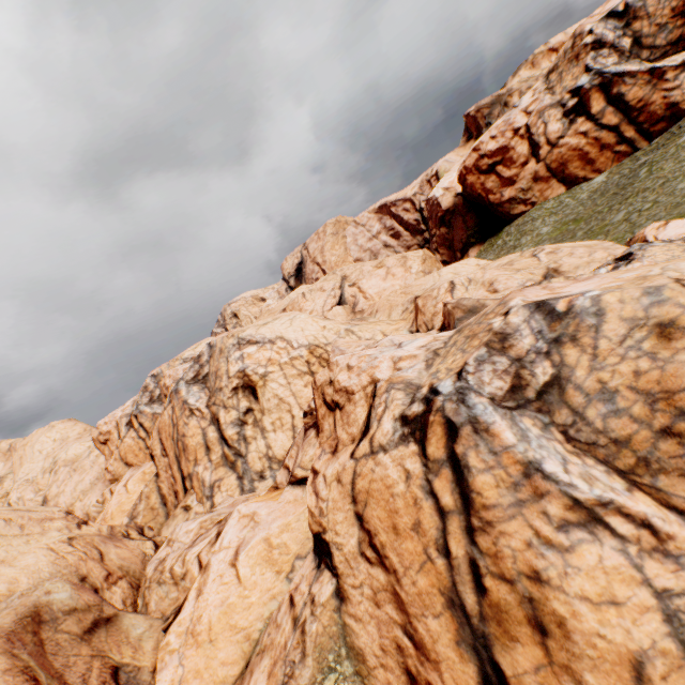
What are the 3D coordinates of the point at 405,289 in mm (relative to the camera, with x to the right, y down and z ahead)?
(6410, -5424, 35062)

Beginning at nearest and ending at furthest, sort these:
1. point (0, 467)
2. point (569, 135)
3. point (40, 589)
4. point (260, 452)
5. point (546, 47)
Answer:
point (40, 589) < point (260, 452) < point (569, 135) < point (546, 47) < point (0, 467)

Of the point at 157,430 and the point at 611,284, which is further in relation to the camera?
the point at 157,430

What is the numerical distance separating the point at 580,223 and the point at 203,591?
37.1m

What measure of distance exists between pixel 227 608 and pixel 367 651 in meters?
5.86

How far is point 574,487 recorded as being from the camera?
5.89 meters

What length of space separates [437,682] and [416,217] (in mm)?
68532

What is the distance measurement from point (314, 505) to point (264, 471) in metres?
14.9

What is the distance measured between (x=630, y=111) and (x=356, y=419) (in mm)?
42831

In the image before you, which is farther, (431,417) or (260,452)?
(260,452)

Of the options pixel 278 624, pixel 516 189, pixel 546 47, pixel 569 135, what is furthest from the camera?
pixel 546 47

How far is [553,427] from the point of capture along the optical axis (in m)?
7.04

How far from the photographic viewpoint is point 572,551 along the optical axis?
5.56 metres

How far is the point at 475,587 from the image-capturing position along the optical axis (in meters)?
6.57

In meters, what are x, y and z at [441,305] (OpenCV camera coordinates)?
(6.65, -2.48, 23.02)

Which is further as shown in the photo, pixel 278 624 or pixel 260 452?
pixel 260 452

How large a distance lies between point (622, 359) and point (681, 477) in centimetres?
210

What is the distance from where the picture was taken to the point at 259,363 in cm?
2623

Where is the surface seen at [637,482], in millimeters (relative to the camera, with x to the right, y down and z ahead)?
(4863, 2304, 5648)

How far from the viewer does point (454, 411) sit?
24.1 feet

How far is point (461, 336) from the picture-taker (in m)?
9.59

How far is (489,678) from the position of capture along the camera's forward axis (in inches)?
249

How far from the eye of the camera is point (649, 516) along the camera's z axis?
5.12m
